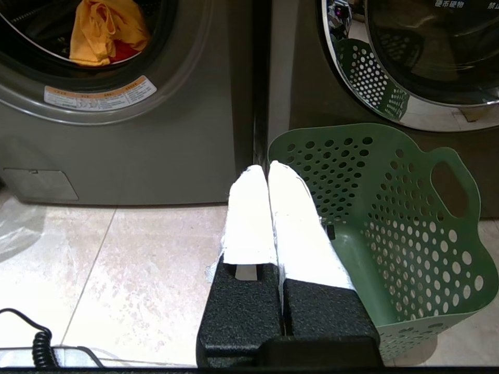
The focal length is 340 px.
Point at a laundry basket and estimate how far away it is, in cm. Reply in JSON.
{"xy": [404, 218], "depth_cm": 66.7}
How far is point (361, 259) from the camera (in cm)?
82.6
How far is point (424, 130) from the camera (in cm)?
65.6
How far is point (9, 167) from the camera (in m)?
0.87
